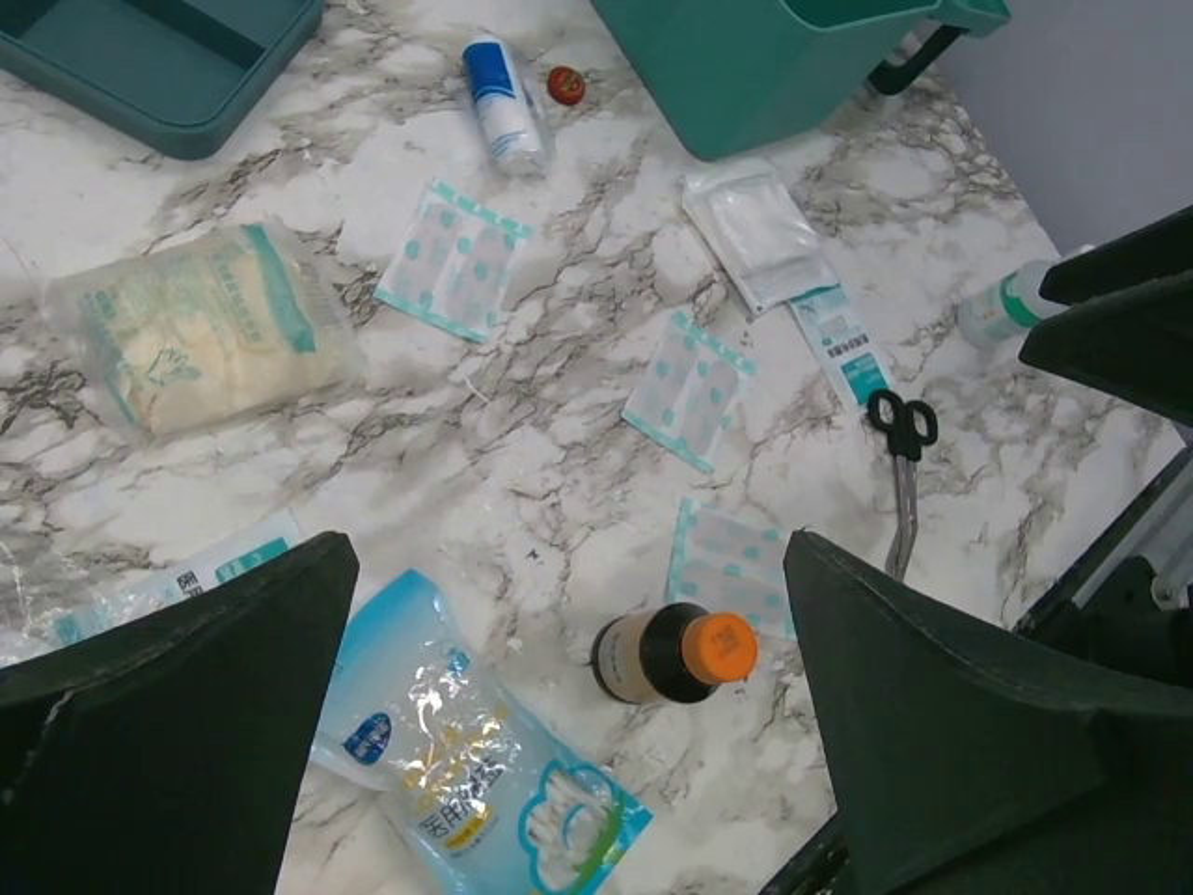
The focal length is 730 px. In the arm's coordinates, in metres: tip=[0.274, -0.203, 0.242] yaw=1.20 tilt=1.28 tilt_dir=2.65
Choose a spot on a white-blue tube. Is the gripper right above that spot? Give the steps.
White-blue tube: pixel (502, 99)
Spot straight below the gripper: (416, 657)
Error right in the picture ≈ 0.019 m
Error up in the picture ≈ 0.324 m
Picture right, in the arm's axes = (cos(yaw), sin(yaw)) = (cos(1.20), sin(1.20)) = (0.362, 0.932)
Picture up, in the arm's axes = (-sin(yaw), cos(yaw)) = (-0.932, 0.362)
Move = error right · picture right + error up · picture up = 0.019 · (0.362, 0.932) + 0.324 · (-0.932, 0.362) = (-0.295, 0.135) m
Target = tip + move = (0.274, -0.203) + (-0.295, 0.135) = (-0.021, -0.068) m
Length of the move = √((-0.295)² + 0.135²) = 0.324 m
Lined up (within 0.02 m)? 0.324 ≥ 0.02, so no
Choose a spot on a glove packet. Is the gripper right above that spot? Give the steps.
Glove packet: pixel (196, 336)
Spot straight below the gripper: (416, 657)
Error right in the picture ≈ -0.113 m
Error up in the picture ≈ 0.139 m
Picture right, in the arm's axes = (cos(yaw), sin(yaw)) = (cos(1.20), sin(1.20)) = (0.362, 0.932)
Picture up, in the arm's axes = (-sin(yaw), cos(yaw)) = (-0.932, 0.362)
Move = error right · picture right + error up · picture up = -0.113 · (0.362, 0.932) + 0.139 · (-0.932, 0.362) = (-0.170, -0.055) m
Target = tip + move = (0.274, -0.203) + (-0.170, -0.055) = (0.104, -0.258) m
Length of the move = √((-0.170)² + (-0.055)²) = 0.179 m
Lined up (within 0.02 m)? 0.179 ≥ 0.02, so no
